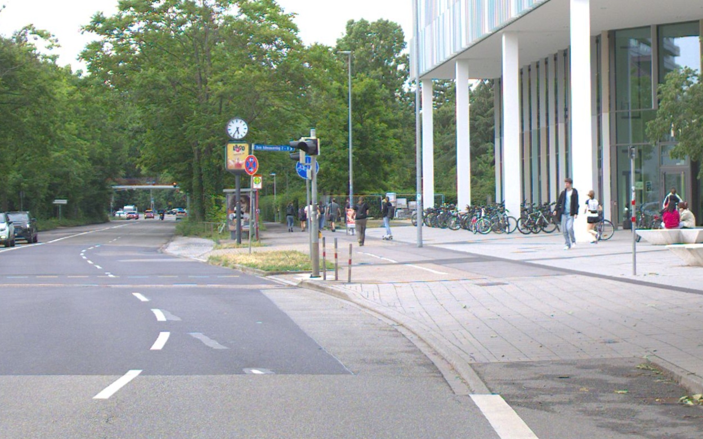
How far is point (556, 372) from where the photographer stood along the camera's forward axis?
17506mm

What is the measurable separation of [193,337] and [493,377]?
6.53 m

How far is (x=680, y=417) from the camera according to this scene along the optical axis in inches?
565

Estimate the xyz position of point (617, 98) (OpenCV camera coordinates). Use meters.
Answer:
(10.66, -4.82, 77.30)

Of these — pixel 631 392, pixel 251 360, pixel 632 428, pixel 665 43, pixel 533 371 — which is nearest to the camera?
pixel 632 428

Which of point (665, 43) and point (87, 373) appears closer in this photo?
point (87, 373)

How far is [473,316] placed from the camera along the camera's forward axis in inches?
1037

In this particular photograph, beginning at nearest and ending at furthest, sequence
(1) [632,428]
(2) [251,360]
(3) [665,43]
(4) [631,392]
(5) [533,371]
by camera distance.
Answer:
1. (1) [632,428]
2. (4) [631,392]
3. (5) [533,371]
4. (2) [251,360]
5. (3) [665,43]

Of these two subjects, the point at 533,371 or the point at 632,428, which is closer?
the point at 632,428

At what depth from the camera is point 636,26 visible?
76.4 m

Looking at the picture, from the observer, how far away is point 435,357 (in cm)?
1984

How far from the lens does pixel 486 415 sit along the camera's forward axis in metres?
14.3

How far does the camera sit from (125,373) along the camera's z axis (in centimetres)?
1775

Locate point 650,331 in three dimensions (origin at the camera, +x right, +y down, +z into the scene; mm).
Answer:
(3380, 1255, 21832)

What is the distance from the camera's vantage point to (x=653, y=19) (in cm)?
7343

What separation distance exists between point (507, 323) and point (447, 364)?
5.18 meters

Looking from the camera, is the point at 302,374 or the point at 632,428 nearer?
the point at 632,428

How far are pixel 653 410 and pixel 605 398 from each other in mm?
1036

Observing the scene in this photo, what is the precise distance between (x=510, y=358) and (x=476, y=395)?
3.45 meters

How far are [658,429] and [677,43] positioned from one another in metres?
63.3

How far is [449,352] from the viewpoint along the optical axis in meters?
20.8

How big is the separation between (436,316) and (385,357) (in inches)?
278

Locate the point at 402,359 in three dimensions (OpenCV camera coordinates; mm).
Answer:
(508, 1404, 19447)
